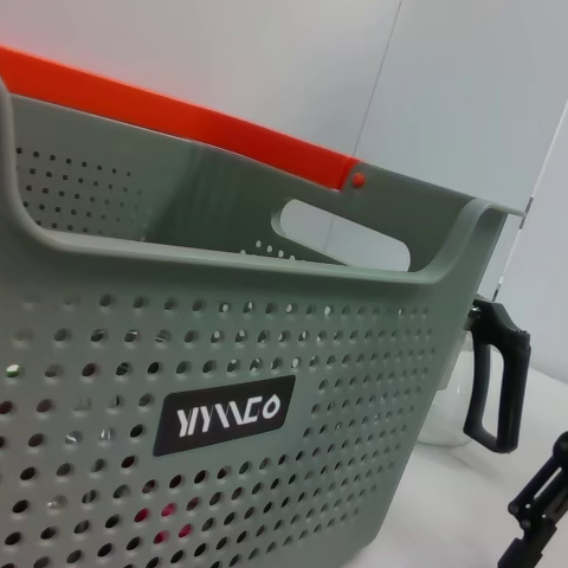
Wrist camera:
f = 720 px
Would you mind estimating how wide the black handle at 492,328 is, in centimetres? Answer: Approximately 3.9 centimetres.
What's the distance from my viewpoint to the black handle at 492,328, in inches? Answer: Approximately 21.1 inches.
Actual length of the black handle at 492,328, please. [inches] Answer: Approximately 4.3 inches.
